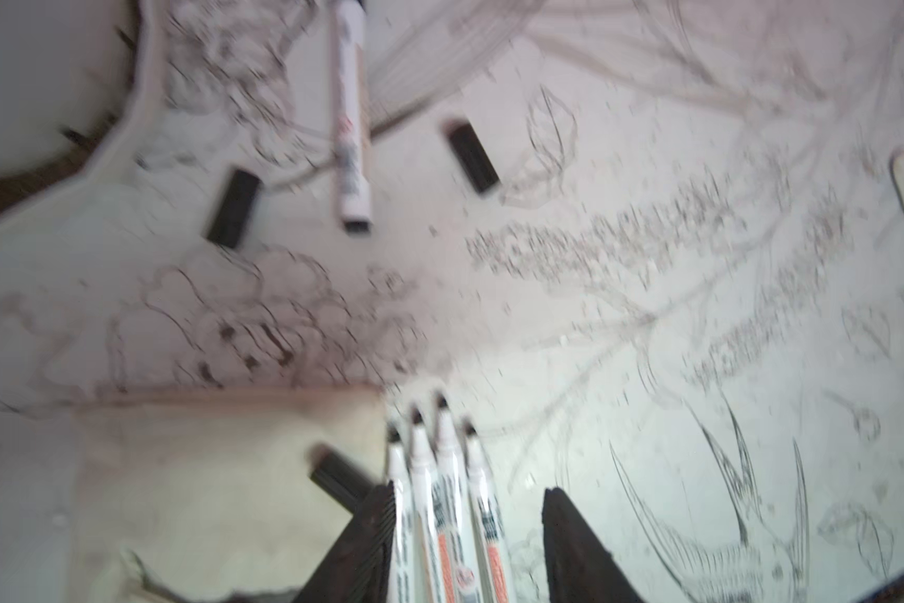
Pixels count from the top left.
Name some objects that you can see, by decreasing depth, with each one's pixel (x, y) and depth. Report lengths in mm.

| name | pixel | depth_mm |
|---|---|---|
| black marker cap | [463, 140] | 179 |
| white marker pen | [352, 132] | 166 |
| black marker cap | [347, 484] | 166 |
| black marker cap | [232, 216] | 159 |

